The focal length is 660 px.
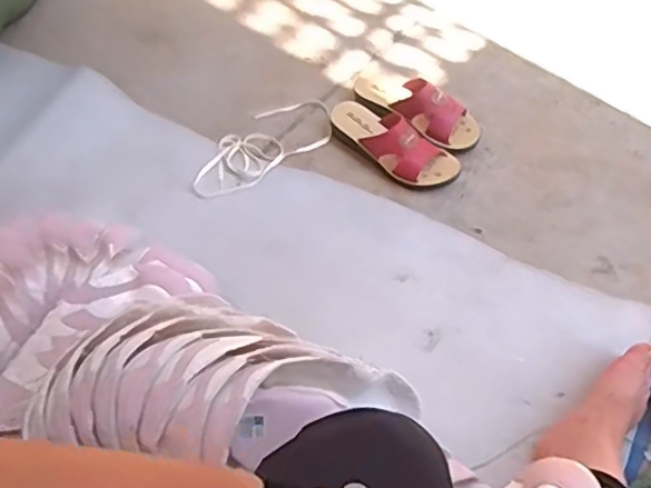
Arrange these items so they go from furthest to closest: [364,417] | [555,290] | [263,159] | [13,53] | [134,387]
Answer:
1. [13,53]
2. [263,159]
3. [555,290]
4. [134,387]
5. [364,417]

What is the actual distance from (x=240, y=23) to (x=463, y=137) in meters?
0.48

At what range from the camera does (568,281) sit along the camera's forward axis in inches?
36.50

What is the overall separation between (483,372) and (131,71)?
833 mm

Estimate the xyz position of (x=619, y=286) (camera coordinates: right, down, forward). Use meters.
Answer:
(0.419, 0.060, 0.935)

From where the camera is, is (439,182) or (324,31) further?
(324,31)

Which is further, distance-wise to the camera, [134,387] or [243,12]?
[243,12]

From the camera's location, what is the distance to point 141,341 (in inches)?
25.33

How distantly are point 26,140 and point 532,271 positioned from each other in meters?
0.79

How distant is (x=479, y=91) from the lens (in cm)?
112.7

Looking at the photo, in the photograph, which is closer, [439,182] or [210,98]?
[439,182]

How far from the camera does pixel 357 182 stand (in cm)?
103.1

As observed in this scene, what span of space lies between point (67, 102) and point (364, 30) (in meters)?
0.53

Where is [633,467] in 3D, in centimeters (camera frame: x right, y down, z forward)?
(37.2, 26.9, 80.1)

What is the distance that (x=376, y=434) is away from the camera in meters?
0.50

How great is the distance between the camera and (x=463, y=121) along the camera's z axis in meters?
1.06

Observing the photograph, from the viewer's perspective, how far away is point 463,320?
90.7cm

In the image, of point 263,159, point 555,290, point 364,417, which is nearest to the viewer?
point 364,417

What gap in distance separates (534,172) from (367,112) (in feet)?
0.93

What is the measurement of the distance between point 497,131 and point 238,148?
1.393 ft

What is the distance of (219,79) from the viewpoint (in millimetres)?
1192

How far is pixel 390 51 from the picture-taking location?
117.7cm

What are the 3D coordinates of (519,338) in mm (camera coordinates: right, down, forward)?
(261, 127, 891)
